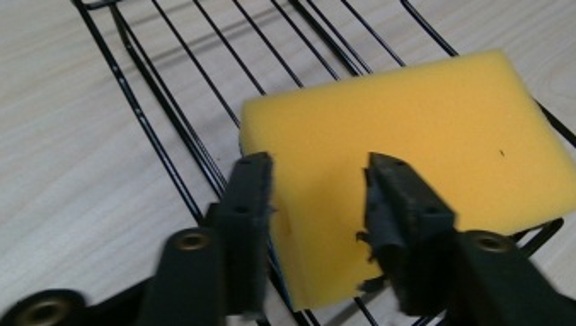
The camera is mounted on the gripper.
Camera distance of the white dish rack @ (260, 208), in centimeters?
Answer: This image doesn't seem to have a white dish rack in it.
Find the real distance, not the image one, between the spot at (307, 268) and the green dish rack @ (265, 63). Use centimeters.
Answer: This image doesn't seem to have a green dish rack in it.
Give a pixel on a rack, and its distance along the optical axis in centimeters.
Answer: (181, 64), 20.7cm
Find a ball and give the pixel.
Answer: I can't tell, because I don't see any ball.
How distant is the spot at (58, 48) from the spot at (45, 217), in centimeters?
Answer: I'd say 9.6cm.
